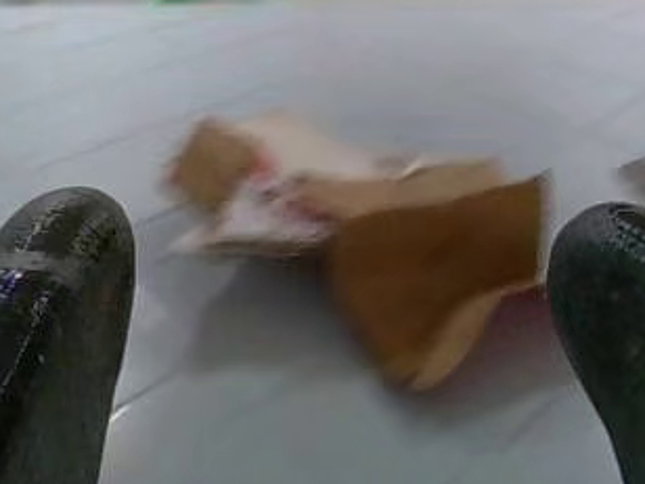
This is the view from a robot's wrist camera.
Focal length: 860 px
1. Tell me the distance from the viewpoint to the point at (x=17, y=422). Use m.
0.064 metres
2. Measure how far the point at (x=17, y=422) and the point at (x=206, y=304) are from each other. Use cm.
27.8 centimetres
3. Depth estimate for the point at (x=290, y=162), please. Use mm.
425 millimetres
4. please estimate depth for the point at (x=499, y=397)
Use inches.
11.3 inches
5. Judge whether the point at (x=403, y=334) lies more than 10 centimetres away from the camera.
Yes
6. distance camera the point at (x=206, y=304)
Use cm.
34.1 centimetres
